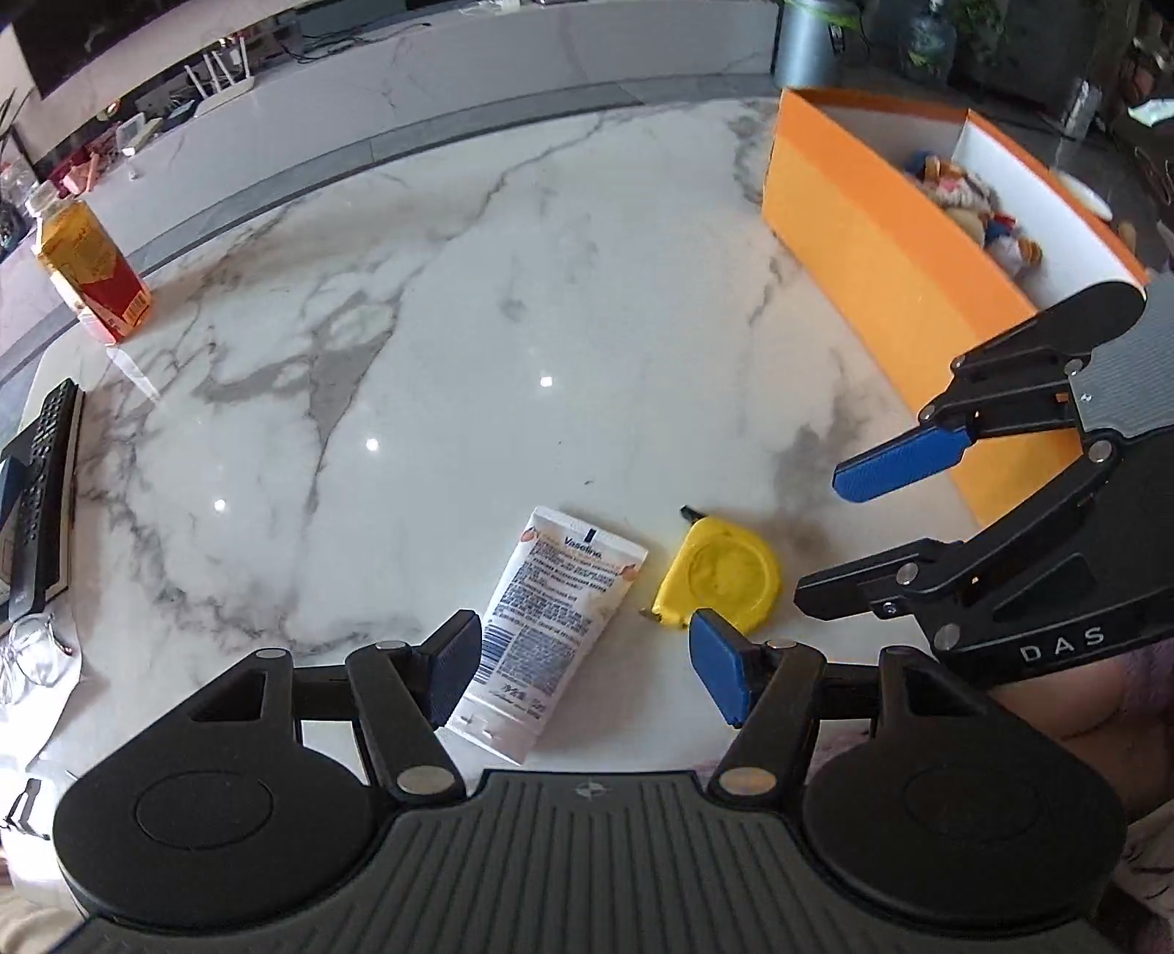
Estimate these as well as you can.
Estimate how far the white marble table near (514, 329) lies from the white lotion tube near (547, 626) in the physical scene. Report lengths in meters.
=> Roughly 0.180 m.
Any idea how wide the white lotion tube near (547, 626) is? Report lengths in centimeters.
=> Roughly 4.3 cm.
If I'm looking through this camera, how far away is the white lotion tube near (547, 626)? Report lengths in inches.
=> Roughly 8.2 in.
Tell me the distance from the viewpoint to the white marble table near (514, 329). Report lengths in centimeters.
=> Roughly 30.9 cm.
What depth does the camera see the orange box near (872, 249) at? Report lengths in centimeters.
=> Roughly 25.8 cm.
